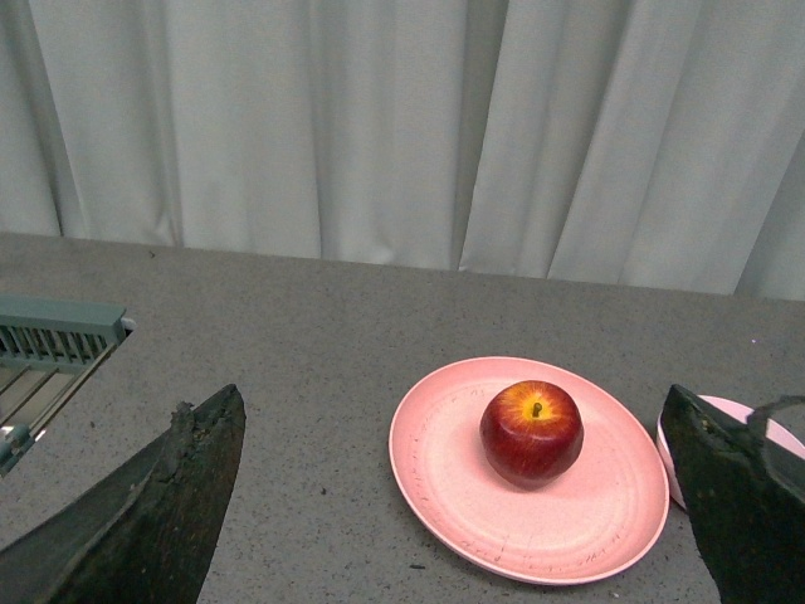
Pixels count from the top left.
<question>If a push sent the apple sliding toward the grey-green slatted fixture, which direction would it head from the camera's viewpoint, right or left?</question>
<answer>left</answer>
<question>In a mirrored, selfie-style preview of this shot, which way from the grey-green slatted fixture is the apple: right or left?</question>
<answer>left</answer>
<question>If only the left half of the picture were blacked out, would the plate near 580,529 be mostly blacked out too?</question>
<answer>no</answer>
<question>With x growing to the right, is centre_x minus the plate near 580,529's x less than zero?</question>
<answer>yes</answer>
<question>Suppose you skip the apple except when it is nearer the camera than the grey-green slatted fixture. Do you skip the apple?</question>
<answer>no</answer>
